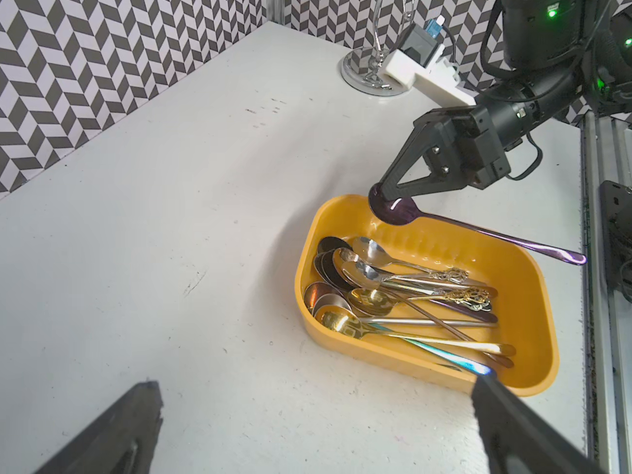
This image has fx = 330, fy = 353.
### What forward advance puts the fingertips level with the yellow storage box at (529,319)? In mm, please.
177 millimetres

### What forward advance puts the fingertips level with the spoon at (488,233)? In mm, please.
242 millimetres

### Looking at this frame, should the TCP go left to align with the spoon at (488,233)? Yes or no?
no

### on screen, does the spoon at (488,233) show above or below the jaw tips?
above

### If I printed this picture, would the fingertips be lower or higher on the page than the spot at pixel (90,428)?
higher

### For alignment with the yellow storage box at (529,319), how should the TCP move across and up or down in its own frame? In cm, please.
right by 23.3 centimetres; down by 15.9 centimetres

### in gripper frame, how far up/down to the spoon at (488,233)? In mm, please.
down by 107 millimetres

